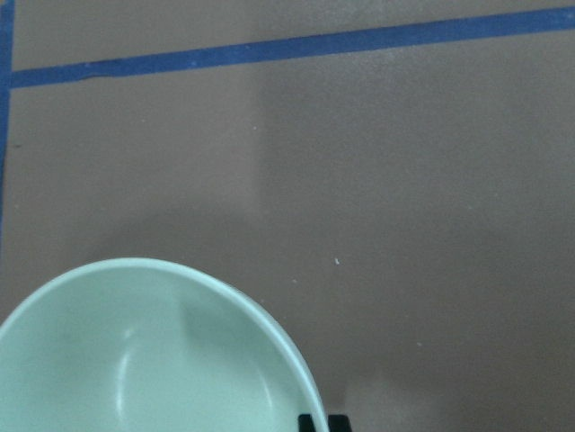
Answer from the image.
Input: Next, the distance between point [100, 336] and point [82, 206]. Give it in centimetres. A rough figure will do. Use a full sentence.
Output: The real-world distance between point [100, 336] and point [82, 206] is approximately 7 centimetres.
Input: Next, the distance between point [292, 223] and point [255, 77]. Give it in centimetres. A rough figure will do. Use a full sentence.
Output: The real-world distance between point [292, 223] and point [255, 77] is approximately 7 centimetres.
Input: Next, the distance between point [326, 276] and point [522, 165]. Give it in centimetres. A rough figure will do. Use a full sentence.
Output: The real-world distance between point [326, 276] and point [522, 165] is approximately 10 centimetres.
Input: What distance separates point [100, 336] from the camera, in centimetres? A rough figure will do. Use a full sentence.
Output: Point [100, 336] sits 19 centimetres from the camera.
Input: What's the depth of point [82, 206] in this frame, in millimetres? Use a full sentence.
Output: Relative to the camera, point [82, 206] sits at a depth of 212 millimetres.
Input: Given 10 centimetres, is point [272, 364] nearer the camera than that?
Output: no
